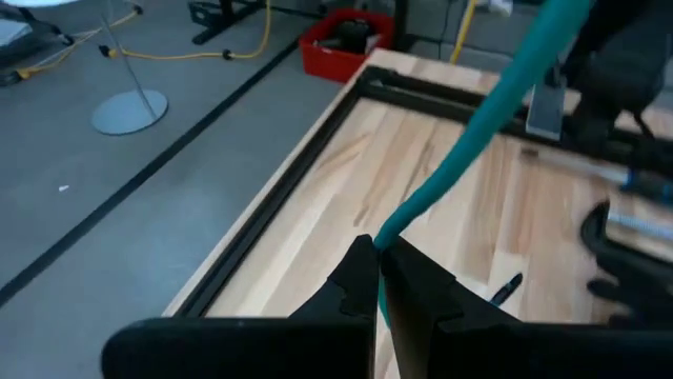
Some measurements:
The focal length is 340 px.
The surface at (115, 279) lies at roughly 1.26 meters from the camera.
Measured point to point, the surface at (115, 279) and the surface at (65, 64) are 1.84 meters apart.
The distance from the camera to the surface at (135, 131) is 1.80 meters.
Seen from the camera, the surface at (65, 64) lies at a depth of 2.25 meters.
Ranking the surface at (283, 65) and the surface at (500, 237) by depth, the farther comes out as the surface at (283, 65).
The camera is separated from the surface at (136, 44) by 2.44 meters.
